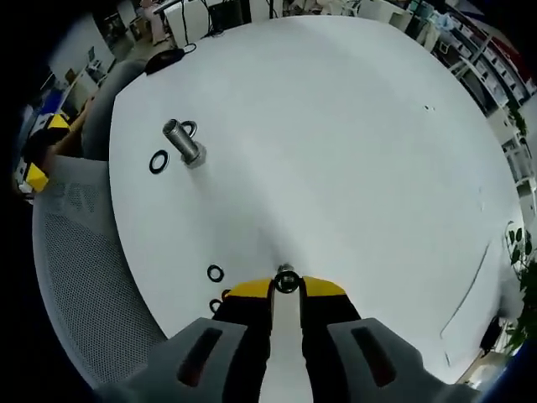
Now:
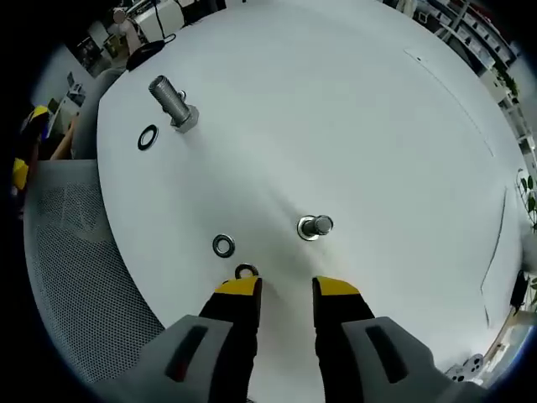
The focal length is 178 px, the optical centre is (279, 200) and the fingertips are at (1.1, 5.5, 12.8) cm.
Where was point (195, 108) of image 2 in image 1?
[204, 147]
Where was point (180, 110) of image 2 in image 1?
[190, 149]
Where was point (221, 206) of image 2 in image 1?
[217, 242]
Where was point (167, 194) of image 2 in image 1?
[173, 221]
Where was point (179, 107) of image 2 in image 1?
[190, 146]
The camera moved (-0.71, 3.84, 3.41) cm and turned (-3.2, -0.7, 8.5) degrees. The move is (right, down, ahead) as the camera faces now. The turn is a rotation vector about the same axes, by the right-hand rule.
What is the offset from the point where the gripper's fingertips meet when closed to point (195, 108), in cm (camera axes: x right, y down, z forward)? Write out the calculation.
Match in image 1: (204, 147)
Lens distortion: too large to triangulate
Estimated depth ≈ 15.6 cm
Right of the camera ≈ -9.0 cm
Down from the camera ≈ -9.8 cm
Offset = (right, down, depth) − fingertips = (-9.0, -9.8, 15.6) − (1.1, 5.5, 12.8) = (-10.1, -15.3, 2.8) cm
Between the fingers? no
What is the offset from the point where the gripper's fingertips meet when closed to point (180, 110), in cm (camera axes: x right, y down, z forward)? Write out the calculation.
Match in image 1: (190, 149)
Lens distortion: too large to triangulate
Estimated depth ≈ 13.8 cm
Right of the camera ≈ -9.7 cm
Down from the camera ≈ -8.8 cm
Offset = (right, down, depth) − fingertips = (-9.7, -8.8, 13.8) − (1.1, 5.5, 12.8) = (-10.8, -14.3, 1.0) cm
Between the fingers? no
